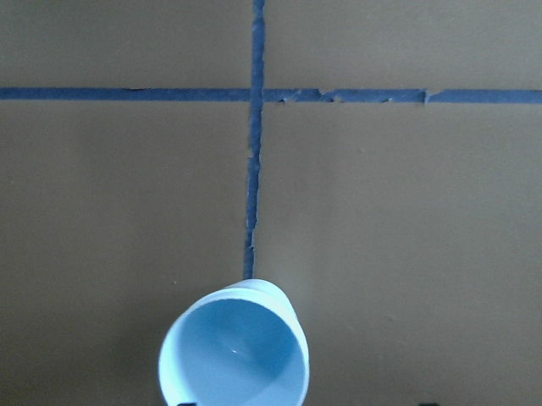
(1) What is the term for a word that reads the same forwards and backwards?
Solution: Such a word is called a palindrome.
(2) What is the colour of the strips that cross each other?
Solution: Blue
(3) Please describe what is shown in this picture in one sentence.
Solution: A pale, plain cup is seen on a greyish-brown surface marked with two crossing strips of blue tape.
(4) From where this photo was taken, how far away is the cups at (234, 359)?
Solution: 11.0 inches
